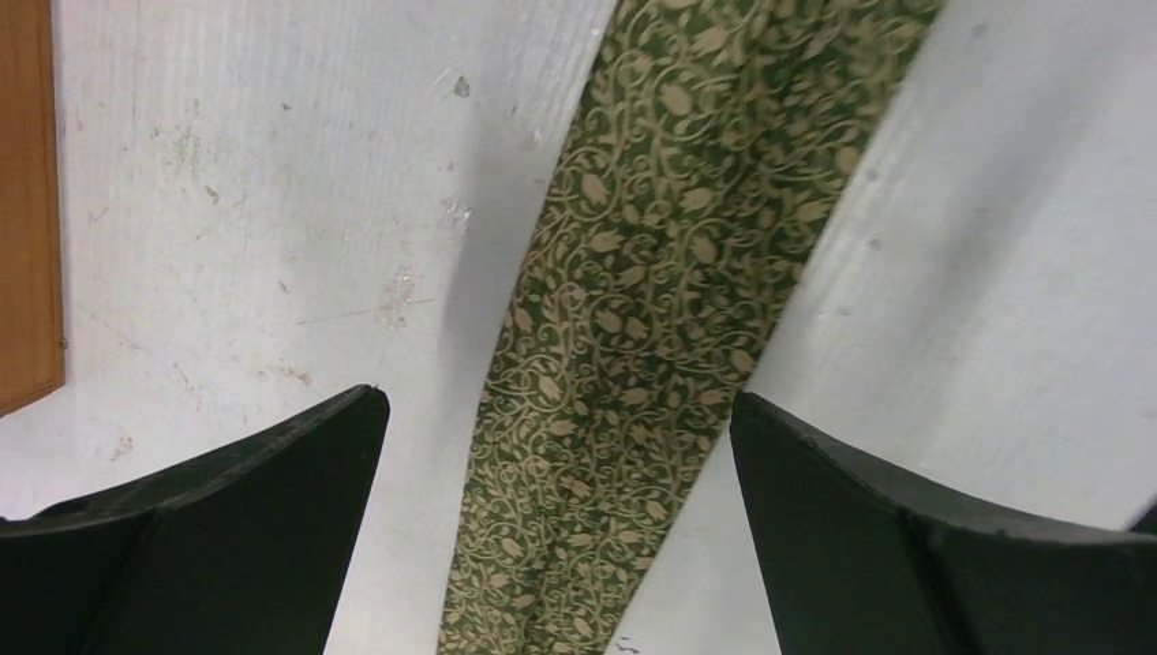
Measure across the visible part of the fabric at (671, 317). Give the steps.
Physical span ≈ 7.2 cm
Edge pixels: (531, 246), (755, 360)
Span in pixels = √((755 − 531)² + (360 − 246)²) = 251 px
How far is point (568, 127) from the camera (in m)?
0.154
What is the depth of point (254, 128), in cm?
16.8
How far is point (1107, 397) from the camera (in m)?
0.158
